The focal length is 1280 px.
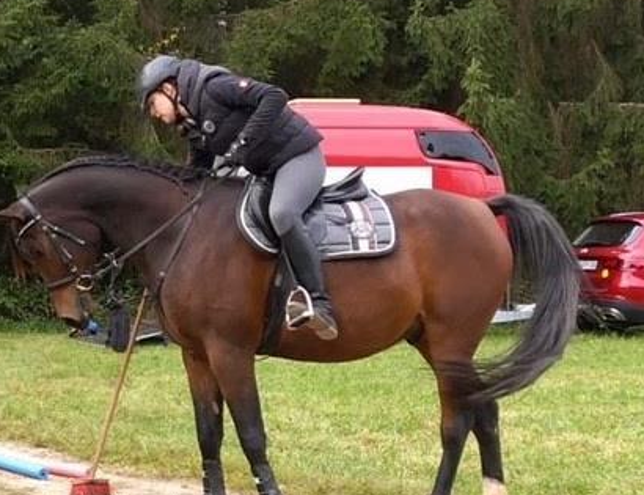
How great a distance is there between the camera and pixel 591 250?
58.1 feet

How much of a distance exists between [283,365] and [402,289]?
8.00m

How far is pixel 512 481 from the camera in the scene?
834 centimetres

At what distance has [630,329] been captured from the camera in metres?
18.6

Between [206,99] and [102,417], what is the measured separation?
4889mm

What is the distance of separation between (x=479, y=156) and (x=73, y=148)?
21.7 feet

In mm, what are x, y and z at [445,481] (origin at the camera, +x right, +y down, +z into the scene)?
(689, 1308, 7116)

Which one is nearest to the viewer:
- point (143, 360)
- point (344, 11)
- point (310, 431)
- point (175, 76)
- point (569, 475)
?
point (175, 76)

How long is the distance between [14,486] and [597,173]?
52.0 feet

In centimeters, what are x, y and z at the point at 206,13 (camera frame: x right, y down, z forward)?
(-200, -406, 2231)

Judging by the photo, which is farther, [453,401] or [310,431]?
[310,431]

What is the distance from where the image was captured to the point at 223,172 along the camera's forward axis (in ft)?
23.3

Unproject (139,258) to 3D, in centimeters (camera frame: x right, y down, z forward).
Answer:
(-100, 6, 701)

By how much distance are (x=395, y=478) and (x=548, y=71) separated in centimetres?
1646

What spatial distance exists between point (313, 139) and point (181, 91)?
76 cm

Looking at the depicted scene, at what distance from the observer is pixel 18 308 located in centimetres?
2091

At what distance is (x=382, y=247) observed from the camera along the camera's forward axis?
7.06m

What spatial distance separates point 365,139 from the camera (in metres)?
18.2

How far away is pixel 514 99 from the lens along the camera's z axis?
21440mm

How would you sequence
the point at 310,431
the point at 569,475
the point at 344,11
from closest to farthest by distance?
1. the point at 569,475
2. the point at 310,431
3. the point at 344,11

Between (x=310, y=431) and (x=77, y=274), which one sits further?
(x=310, y=431)

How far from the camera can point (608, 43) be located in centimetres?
2378
